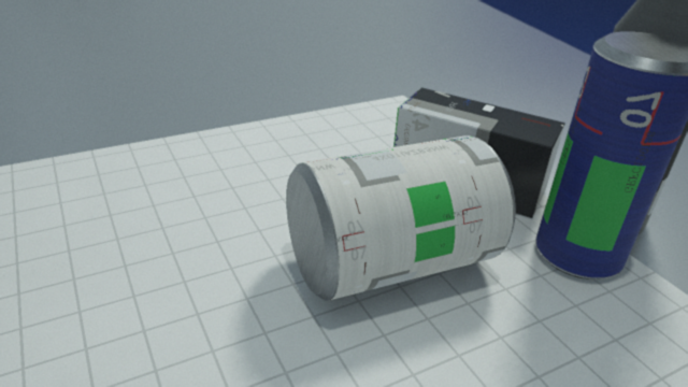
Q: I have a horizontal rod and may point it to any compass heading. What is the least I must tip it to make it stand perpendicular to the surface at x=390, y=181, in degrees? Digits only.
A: 66
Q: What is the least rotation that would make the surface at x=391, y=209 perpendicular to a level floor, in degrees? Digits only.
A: 44
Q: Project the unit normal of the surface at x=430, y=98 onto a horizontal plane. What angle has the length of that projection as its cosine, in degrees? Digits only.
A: 90
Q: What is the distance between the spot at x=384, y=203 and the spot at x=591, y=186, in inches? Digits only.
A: 4.6
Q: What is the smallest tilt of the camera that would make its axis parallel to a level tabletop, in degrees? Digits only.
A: 33
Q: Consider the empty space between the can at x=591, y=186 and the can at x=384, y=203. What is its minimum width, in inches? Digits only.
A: 1.3
